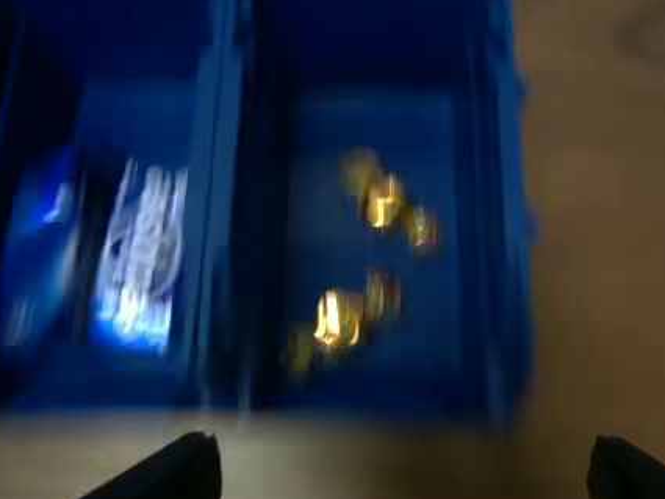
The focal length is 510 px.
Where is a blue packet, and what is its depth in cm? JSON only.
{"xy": [136, 282], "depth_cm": 19.5}
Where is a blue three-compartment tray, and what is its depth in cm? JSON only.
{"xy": [233, 88], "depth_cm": 16.3}
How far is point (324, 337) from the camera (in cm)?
22.2
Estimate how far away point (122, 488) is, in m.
0.075
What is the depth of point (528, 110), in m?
0.265
